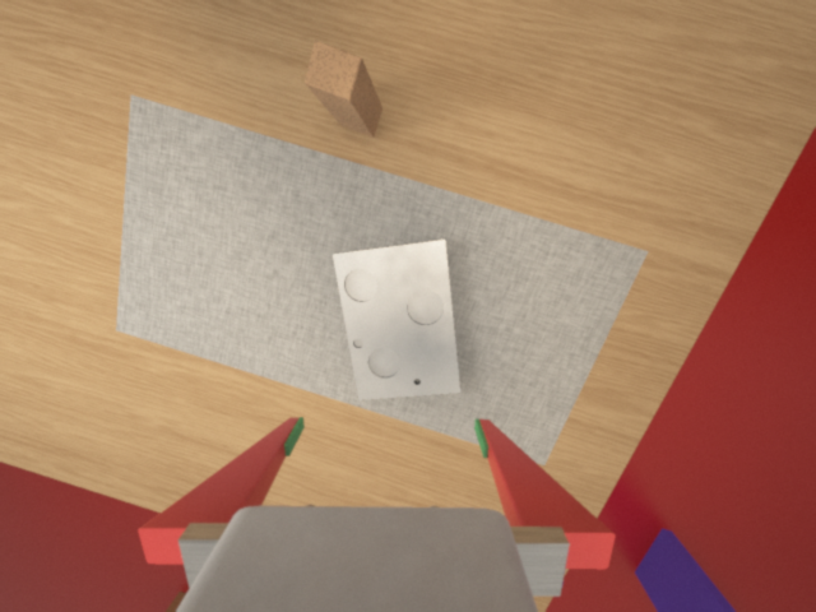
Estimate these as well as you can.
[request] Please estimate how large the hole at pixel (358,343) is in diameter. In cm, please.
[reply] 1.0 centimeters
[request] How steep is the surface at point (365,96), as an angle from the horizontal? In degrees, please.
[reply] 90°
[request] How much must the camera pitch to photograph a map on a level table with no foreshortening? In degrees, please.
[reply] 14°
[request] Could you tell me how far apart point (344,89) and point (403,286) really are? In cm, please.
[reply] 15.6 centimeters
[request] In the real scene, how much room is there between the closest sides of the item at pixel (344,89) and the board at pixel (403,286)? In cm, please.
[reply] 9.5 centimeters
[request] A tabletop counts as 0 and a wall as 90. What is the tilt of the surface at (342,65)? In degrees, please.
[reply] 0°
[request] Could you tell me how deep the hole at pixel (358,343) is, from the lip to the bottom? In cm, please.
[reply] 0.4 centimeters
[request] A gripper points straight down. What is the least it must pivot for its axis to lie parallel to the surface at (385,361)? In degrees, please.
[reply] 90°
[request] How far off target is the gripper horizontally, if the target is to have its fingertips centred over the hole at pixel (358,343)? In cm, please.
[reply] 5.5 centimeters
